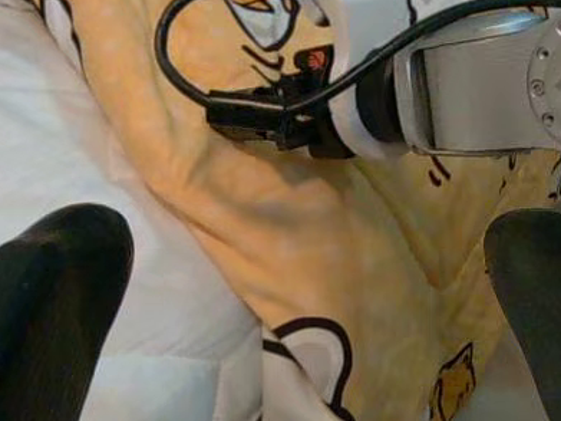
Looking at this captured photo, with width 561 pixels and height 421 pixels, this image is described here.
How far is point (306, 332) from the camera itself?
0.995 feet

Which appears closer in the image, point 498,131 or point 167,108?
point 498,131

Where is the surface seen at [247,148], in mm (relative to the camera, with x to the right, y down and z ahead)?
(-18, -35, 327)

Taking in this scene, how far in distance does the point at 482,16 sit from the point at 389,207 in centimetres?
16.5

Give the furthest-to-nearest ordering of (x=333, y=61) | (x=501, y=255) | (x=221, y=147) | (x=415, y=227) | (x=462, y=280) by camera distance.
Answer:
(x=462, y=280)
(x=415, y=227)
(x=221, y=147)
(x=333, y=61)
(x=501, y=255)

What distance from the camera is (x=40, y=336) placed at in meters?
0.067

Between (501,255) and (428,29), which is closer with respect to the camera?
(501,255)

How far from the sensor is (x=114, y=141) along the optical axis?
1.213 ft

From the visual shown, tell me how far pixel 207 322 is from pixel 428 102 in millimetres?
159

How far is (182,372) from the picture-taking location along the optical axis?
0.298m

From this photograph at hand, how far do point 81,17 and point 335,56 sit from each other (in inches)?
8.37

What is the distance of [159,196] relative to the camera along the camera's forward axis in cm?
34.1

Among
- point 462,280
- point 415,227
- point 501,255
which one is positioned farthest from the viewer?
point 462,280

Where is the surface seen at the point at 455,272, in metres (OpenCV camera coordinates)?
(0.134, 0.047, 0.456)

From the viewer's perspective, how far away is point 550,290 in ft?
0.285

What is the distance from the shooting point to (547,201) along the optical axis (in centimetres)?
63.2

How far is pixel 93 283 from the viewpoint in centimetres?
8.6

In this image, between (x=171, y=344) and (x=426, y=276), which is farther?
(x=426, y=276)

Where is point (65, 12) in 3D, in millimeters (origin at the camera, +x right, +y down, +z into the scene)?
(-150, -138, 396)

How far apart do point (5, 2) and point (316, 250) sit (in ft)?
1.137

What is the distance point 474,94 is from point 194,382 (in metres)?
0.192

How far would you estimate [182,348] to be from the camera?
0.302m

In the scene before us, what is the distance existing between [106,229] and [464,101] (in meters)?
0.179
